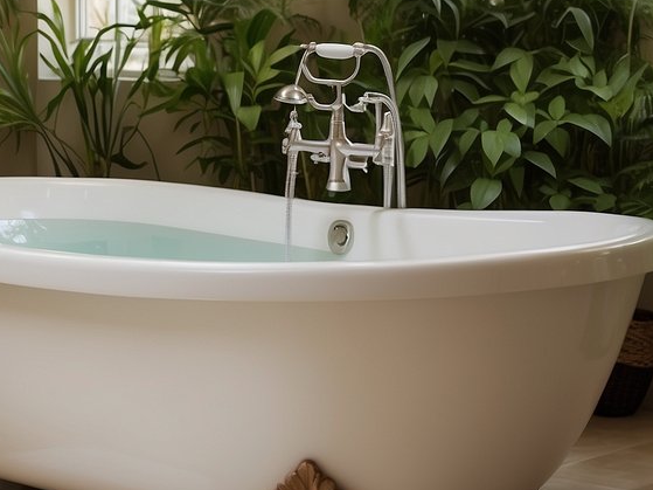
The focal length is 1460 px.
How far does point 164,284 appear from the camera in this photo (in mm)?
2658

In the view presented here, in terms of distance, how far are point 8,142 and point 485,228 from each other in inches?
117

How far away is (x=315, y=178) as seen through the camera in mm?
4395

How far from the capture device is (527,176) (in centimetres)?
418

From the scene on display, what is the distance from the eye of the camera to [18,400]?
306 centimetres

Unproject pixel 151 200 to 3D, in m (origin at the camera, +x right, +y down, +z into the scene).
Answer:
(-0.50, -0.13, 4.12)

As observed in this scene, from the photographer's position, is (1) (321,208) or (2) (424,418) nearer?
(2) (424,418)

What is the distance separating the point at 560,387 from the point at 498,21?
176 centimetres

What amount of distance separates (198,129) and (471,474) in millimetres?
2665

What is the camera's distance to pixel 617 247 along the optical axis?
2707 mm

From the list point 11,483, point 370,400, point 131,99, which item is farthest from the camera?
point 131,99

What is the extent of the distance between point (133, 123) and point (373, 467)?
116 inches

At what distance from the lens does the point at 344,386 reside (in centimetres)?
263

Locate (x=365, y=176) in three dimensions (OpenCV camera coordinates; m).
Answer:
(0.12, -0.21, 4.45)

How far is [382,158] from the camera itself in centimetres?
341

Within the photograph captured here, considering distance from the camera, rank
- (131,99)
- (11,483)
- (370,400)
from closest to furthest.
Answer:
(370,400) < (11,483) < (131,99)

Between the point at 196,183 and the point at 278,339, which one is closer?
the point at 278,339

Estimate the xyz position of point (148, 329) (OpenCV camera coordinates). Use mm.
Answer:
(-338, 160, 2776)

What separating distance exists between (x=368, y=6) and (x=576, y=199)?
0.90 meters

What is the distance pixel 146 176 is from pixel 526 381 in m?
2.89

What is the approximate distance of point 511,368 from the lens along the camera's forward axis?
8.73ft

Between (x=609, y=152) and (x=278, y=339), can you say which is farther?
(x=609, y=152)

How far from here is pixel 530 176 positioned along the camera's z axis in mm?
4176
